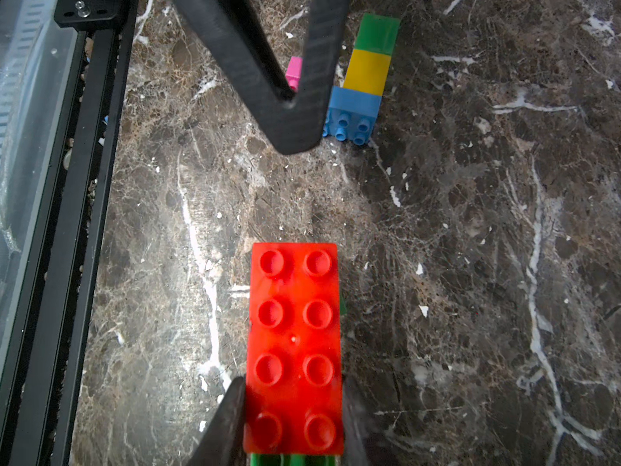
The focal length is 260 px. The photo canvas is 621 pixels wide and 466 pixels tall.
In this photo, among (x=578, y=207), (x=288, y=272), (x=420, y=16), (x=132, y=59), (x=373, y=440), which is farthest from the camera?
(x=420, y=16)

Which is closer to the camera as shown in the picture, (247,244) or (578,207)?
(247,244)

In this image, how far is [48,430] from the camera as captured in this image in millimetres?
164

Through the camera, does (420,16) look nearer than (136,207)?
No

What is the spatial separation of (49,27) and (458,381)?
1.587 feet

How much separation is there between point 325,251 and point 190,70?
260 millimetres

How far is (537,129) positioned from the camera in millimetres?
246

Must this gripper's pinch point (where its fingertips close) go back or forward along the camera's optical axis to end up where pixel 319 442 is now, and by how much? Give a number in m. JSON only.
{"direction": "back", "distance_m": 0.030}

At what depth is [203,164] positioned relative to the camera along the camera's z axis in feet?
0.735

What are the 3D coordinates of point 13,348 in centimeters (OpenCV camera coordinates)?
(-22.5, 8.1, 17.6)

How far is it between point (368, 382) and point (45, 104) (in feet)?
1.204

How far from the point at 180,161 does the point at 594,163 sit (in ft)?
1.143

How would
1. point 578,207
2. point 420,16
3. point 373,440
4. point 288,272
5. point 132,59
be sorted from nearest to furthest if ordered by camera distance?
point 373,440
point 288,272
point 578,207
point 132,59
point 420,16

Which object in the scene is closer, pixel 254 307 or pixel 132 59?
pixel 254 307

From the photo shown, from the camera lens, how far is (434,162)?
0.233 meters

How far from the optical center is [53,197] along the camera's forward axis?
0.211 m

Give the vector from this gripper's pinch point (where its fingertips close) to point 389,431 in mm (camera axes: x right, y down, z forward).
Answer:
(59, 70, 82)

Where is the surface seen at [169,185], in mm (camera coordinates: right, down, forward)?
(-123, -38, 217)

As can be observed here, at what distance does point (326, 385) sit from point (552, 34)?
37.2 centimetres

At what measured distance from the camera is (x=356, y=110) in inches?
8.16

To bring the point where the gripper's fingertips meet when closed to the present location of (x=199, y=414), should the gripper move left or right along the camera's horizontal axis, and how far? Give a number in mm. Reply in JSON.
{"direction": "left", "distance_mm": 70}

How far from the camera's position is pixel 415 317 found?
0.197m

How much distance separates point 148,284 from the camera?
0.637ft

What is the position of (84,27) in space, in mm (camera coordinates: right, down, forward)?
(-236, -199, 257)

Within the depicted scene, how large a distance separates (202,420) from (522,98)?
361 mm

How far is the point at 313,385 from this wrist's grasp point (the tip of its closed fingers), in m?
0.024

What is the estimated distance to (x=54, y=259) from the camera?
19.6 cm
